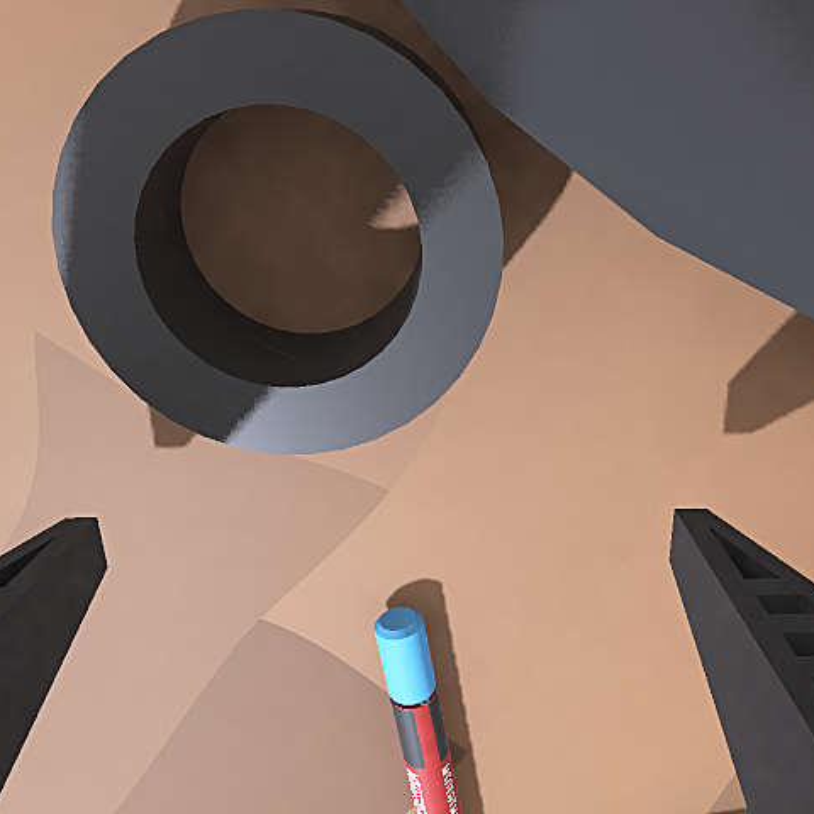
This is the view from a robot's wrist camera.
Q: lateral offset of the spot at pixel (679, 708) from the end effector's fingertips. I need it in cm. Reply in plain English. The arm's lateral step to align the jaws with the spot at pixel (679, 708) is 4.8 centimeters right.
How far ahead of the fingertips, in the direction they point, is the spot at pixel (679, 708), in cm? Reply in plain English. Ignoring sideways offset, the spot at pixel (679, 708) is ahead of the fingertips along the gripper's pointing direction by 1.6 centimeters.
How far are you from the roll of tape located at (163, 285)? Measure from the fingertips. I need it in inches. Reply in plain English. The straight-line distance between the gripper tips and the roll of tape located at (163, 285) is 1.7 inches.
